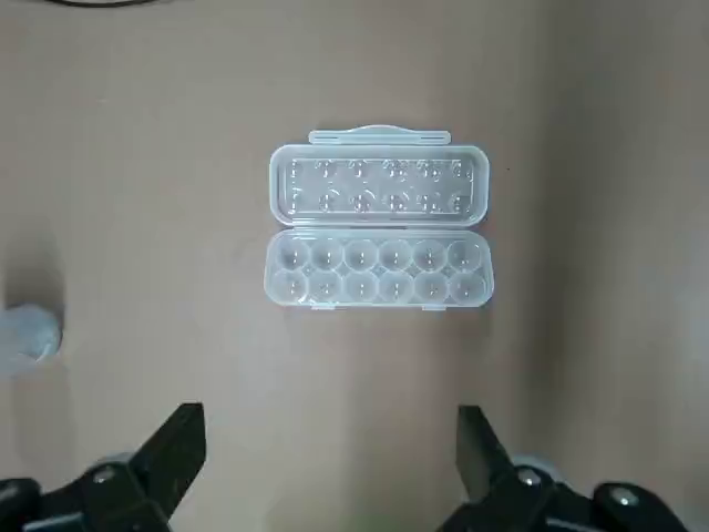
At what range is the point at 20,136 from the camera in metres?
0.612

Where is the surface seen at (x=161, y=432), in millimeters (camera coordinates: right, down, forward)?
(-79, 65, 173)

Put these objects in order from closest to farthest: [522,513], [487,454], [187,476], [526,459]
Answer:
[522,513], [487,454], [187,476], [526,459]

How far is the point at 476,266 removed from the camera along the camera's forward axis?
1.948 ft

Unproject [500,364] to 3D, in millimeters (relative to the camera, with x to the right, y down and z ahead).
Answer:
(212, 136, 633)

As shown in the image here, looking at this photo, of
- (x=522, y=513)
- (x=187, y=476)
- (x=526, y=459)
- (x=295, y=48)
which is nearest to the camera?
(x=522, y=513)

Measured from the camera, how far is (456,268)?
59.5 cm

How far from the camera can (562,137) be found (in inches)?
23.55

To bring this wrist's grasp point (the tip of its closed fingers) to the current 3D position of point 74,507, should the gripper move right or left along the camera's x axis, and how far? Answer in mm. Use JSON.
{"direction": "left", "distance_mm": 49}

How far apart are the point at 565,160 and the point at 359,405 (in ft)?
1.516

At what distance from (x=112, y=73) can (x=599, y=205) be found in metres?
0.714

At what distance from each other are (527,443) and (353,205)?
0.441 m

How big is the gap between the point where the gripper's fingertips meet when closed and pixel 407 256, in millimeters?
464

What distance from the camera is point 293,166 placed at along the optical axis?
61.2 centimetres

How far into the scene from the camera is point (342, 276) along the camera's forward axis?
0.596 meters

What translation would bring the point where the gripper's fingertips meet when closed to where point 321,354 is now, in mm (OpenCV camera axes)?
(-43, 71, 484)

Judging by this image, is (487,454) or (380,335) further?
(380,335)

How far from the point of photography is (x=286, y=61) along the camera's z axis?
0.594m

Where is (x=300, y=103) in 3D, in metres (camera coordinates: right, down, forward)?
(-0.078, -0.236, 0.601)

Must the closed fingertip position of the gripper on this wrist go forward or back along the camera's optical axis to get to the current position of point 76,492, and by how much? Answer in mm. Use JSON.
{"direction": "back", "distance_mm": 65}

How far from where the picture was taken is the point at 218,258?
2.063 ft

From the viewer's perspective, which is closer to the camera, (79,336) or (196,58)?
(196,58)

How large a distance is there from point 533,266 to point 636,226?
6.13 inches

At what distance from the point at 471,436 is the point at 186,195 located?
1.945ft

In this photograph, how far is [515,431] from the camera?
2.108 ft

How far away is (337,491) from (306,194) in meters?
0.454

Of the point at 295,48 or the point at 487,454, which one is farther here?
the point at 295,48
